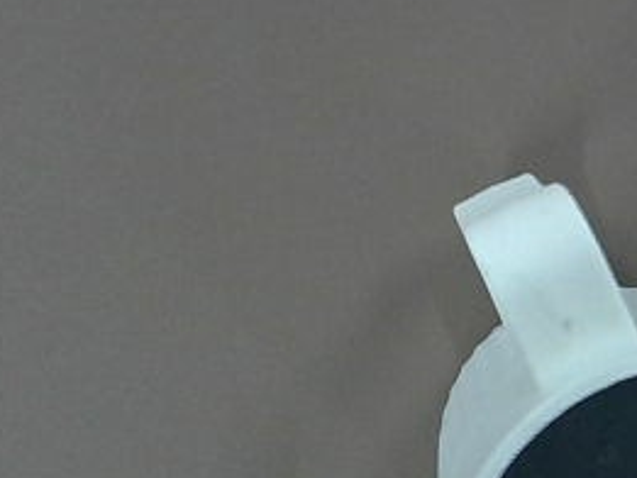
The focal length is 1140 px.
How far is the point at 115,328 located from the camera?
27.2 cm

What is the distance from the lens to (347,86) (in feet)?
0.865

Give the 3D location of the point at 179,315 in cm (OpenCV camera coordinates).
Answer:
(-3.2, 1.8, 27.1)

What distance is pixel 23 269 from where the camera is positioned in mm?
273

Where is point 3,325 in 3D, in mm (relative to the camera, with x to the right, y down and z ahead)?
(-74, 20, 274)

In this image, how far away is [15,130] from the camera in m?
0.270

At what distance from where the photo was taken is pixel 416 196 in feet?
0.868

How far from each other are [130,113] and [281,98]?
35mm

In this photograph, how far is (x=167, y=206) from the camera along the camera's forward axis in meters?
0.269

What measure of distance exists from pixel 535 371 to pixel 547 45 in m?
0.091

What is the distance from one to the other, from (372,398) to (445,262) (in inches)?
1.45

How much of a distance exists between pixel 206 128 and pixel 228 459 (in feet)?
0.258

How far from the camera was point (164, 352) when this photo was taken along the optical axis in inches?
10.71

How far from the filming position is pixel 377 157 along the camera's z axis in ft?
0.868

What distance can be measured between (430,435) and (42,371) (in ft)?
0.304

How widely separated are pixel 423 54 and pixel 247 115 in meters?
0.043

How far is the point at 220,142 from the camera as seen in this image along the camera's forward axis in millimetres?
267

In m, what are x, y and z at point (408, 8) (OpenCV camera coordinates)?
(0.021, -0.053, 0.261)
